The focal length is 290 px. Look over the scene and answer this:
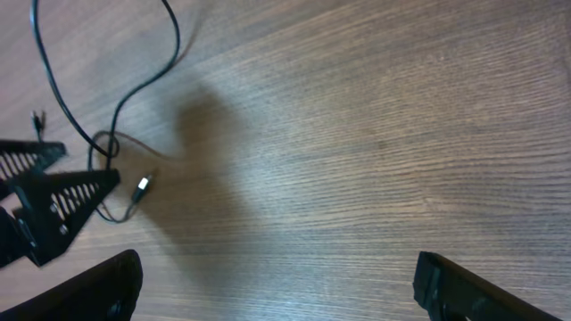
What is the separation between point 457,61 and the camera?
17.1 cm

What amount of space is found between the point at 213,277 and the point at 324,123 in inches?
6.75

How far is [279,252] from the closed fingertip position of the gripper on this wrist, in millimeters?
142

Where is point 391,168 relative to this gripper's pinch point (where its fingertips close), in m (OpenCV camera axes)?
(0.072, -0.029, 0.096)

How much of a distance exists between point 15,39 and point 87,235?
0.927 feet

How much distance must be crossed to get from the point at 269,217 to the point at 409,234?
103 mm

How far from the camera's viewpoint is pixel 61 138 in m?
0.35

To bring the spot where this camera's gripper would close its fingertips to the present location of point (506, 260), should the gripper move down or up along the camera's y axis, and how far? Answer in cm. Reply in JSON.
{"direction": "down", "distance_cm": 2.4}

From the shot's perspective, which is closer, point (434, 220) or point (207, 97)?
point (434, 220)

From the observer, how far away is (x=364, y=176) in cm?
19.9

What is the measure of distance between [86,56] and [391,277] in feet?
1.23

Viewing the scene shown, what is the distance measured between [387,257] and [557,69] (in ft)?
0.47

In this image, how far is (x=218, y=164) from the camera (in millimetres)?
252

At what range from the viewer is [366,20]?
0.627ft

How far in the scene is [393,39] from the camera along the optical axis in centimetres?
18.5

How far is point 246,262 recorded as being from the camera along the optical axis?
246mm

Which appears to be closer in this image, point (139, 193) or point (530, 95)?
point (530, 95)

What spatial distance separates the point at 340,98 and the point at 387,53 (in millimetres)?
41

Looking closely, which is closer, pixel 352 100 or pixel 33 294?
pixel 352 100

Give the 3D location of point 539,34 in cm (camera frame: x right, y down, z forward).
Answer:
(13.8, -6.7, 15.4)

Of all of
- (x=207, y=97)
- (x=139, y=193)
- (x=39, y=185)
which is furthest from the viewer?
(x=139, y=193)

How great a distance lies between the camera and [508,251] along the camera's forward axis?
166mm

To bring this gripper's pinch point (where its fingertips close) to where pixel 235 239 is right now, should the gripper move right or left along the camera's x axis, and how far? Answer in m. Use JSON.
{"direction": "left", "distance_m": 0.041}

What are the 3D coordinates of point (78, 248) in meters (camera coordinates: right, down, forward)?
(-0.251, 0.109, 0.353)

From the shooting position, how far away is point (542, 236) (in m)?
0.16

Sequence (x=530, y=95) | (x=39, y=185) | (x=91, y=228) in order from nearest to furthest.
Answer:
(x=530, y=95) → (x=39, y=185) → (x=91, y=228)

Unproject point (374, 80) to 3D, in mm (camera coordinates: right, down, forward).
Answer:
(61, -52, 192)
